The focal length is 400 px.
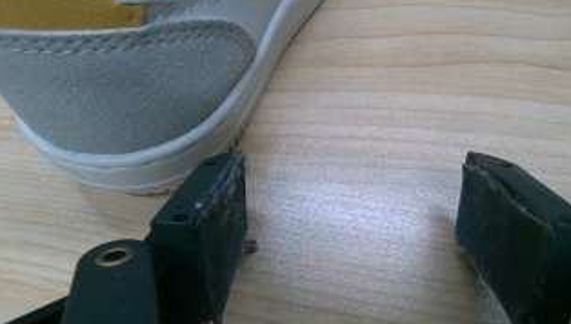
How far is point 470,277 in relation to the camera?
0.317 ft

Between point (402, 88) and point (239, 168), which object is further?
point (402, 88)

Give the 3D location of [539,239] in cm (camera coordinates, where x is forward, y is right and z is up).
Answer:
(6.1, 4.2, -1.3)

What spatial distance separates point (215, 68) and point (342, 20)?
0.234ft

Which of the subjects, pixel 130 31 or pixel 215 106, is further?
pixel 215 106

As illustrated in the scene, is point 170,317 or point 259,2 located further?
point 259,2

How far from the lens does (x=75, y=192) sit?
11.8 cm

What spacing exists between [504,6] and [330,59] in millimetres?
73

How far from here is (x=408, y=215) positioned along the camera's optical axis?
106mm

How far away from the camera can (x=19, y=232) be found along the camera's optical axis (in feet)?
0.372

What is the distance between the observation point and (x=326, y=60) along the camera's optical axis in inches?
5.39

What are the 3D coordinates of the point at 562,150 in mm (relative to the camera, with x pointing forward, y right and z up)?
(112, 84, 4)

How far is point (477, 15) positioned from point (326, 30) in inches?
2.27

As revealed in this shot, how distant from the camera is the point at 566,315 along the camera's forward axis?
0.206 ft

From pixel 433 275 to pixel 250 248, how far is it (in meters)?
0.048

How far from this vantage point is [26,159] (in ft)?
0.411

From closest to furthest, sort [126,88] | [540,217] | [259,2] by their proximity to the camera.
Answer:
1. [540,217]
2. [126,88]
3. [259,2]

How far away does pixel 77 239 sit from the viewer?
111mm

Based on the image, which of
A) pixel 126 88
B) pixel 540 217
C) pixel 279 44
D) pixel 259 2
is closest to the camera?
pixel 540 217

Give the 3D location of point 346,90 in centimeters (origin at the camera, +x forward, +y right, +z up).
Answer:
(13.0, 2.0, 2.4)

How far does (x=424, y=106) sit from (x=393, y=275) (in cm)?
5.6

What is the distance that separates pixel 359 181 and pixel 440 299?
38 mm

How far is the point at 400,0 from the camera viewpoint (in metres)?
0.150
